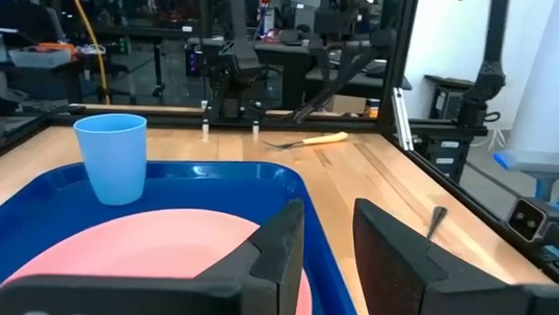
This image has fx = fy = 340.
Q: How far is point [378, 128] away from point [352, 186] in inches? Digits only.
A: 13.1
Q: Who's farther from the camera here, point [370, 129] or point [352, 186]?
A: point [370, 129]
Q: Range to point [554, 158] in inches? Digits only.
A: 25.7
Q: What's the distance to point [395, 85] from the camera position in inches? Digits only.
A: 30.7
